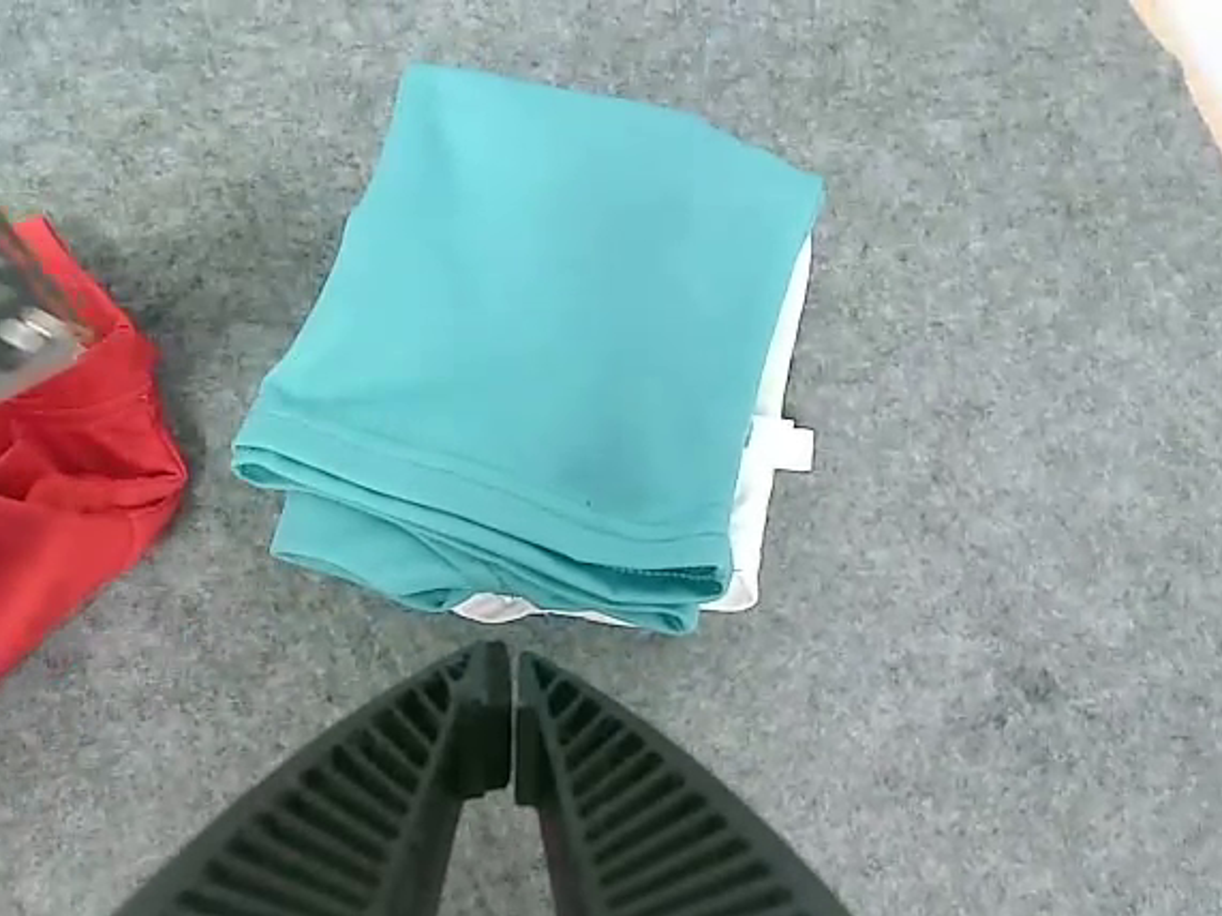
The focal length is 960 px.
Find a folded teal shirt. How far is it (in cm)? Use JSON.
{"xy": [538, 345], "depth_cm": 29.3}
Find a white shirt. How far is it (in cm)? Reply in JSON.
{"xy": [790, 448], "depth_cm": 30.8}
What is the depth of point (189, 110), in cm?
33.0
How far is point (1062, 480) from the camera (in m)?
0.356
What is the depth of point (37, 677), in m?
0.283
